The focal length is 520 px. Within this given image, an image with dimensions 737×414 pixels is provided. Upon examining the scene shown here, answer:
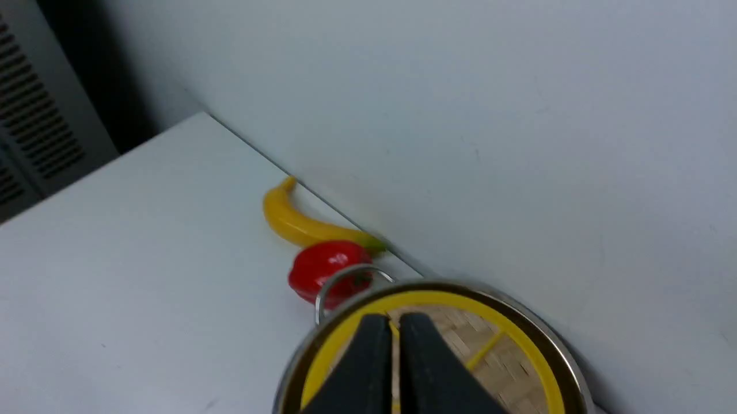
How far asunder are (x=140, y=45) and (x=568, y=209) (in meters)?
0.716

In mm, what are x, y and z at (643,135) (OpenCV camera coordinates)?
(140, -43, 279)

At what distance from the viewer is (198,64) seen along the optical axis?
0.681m

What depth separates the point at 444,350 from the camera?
96mm

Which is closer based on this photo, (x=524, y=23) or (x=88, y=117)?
(x=524, y=23)

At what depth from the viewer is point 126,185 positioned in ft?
2.271

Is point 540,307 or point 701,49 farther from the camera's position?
point 540,307

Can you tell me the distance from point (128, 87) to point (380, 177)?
0.719 meters

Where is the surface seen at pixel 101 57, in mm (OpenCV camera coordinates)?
(-544, -311, 1028)

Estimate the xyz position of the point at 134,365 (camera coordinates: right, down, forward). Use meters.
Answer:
(-0.254, 0.155, 0.545)

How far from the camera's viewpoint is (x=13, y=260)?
630 mm

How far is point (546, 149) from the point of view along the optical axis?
333 mm

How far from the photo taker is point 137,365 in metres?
0.544

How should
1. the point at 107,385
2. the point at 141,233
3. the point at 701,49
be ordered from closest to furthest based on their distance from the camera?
the point at 701,49 → the point at 107,385 → the point at 141,233

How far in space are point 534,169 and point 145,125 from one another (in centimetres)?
95.7

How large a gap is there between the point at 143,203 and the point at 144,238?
5.8 centimetres

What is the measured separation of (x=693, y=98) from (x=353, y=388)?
24.2 centimetres

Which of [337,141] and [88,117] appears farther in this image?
[88,117]

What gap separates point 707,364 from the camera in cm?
34.8

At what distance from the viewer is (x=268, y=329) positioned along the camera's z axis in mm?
561

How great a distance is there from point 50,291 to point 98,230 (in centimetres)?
8.9

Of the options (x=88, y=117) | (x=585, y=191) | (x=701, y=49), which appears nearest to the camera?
(x=701, y=49)

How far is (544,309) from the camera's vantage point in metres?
0.453
